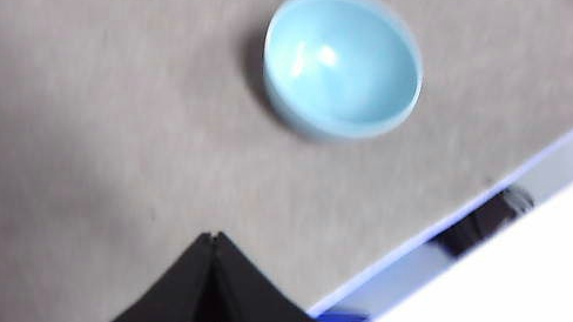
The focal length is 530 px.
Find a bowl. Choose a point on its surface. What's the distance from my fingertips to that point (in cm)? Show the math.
Where the fingertips would meet: pixel (216, 271), depth ~ 12.3 cm
Bowl: pixel (342, 61), depth ~ 44.2 cm
Ahead = object depth - fingertip depth = 44.2 - 12.3 = 31.9 cm
Right of the fingertips ~ 10.7 cm
Down from the fingertips ~ -9.7 cm
Total distance = sqrt(ahead**2 + right**2 + down**2) = sqrt(31.9**2 + 10.7**2 + (-9.7)**2) = 35.0 cm
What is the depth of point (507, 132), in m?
0.46
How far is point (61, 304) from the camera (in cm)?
34.1
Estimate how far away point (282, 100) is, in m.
0.38
